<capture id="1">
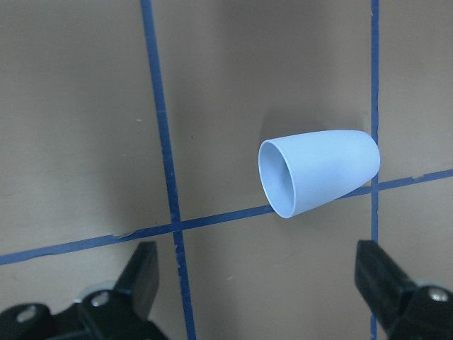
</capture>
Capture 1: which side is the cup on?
right

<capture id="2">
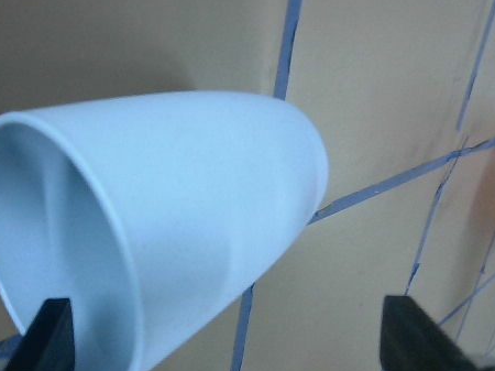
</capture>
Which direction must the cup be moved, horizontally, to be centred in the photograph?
right

